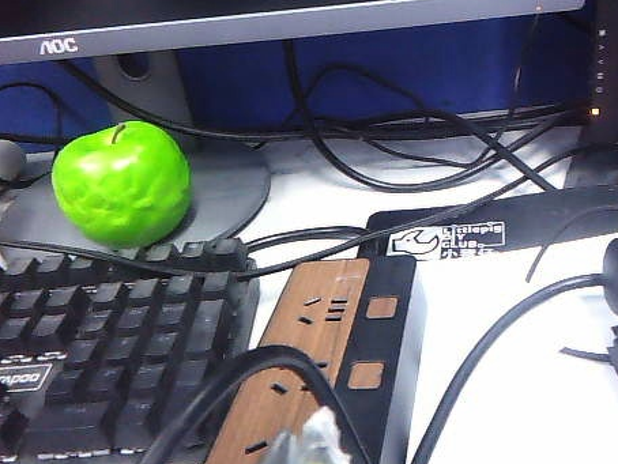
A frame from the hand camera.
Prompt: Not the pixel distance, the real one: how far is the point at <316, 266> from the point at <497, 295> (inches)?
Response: Roughly 3.9 in.

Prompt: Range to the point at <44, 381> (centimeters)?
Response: About 31.0 cm from the camera.

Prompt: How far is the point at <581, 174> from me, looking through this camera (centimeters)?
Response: Looks like 40.6 cm.

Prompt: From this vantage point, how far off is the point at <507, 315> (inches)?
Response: The camera is 12.1 in from the point at <507, 315>.

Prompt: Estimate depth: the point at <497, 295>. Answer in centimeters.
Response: 33.3 cm or so.

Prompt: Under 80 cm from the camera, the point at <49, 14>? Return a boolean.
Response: true

